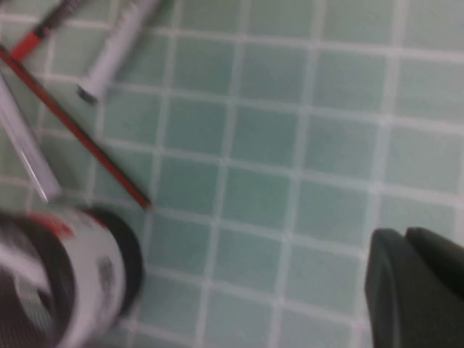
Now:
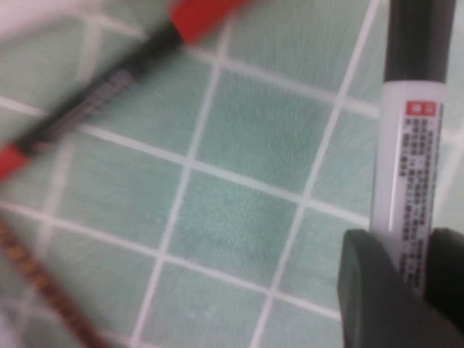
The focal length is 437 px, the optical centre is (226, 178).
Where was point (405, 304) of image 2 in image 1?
on the gripper
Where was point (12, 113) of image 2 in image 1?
[14, 23]
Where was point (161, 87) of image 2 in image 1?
out of view
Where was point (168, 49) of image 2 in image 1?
out of view
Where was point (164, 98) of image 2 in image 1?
out of view
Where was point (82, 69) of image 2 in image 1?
out of view
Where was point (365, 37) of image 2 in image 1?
out of view
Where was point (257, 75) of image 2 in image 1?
out of view
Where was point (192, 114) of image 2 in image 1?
out of view
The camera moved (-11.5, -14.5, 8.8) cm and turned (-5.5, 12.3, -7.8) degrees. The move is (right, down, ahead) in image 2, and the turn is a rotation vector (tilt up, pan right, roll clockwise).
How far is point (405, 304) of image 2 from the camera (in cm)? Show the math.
Same point in image 1: it moves with the camera, so can't triangulate
Depth: about 7.7 cm
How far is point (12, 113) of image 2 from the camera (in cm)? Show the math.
Same point in image 1: (14, 23)
Lens distortion: small
With the camera's turn undone = (14, 23) rotated by (5.5, -12.3, 7.8) degrees = (-99, -93)
Parallax in y = -93 - 113 = -206 px
Pixels from centre = -93 - 178 = -271 px
Depth = (focal length * move down - pixels from centre * move ahead) / parallax = (437 * (-14.5) - (-271) * 8.8) / (-206) = (-6336.5 - (-2384.8)) / (-206) = -3951.7 / (-206) = 19.2 cm
